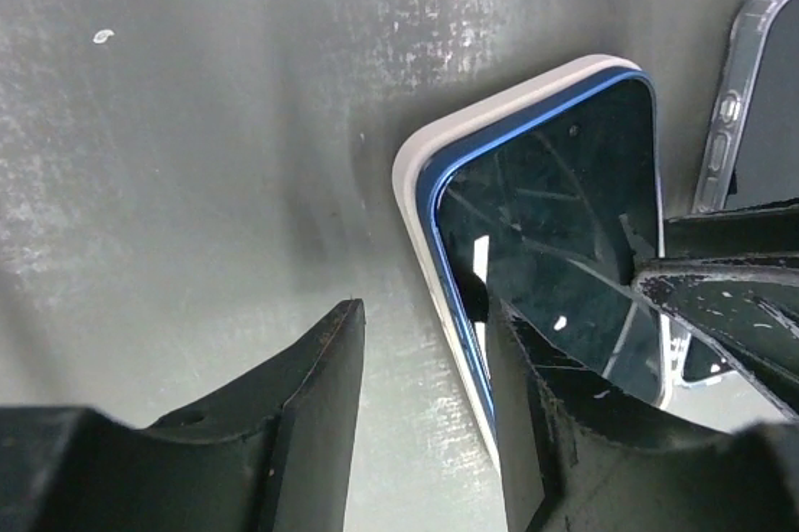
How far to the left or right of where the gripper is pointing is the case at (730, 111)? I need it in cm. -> right: 9.3
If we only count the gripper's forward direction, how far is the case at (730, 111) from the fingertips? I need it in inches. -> 2.3
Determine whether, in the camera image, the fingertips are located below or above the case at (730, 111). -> below
